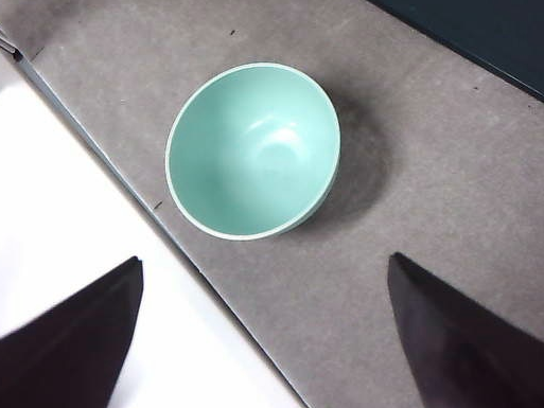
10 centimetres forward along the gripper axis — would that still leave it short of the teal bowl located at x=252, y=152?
Yes
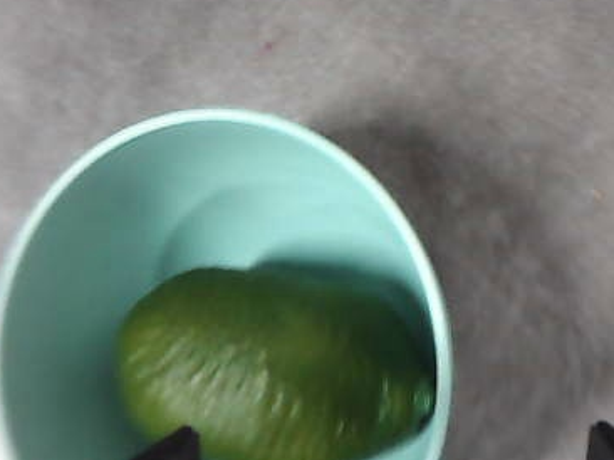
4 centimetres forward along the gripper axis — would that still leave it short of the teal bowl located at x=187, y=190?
Yes
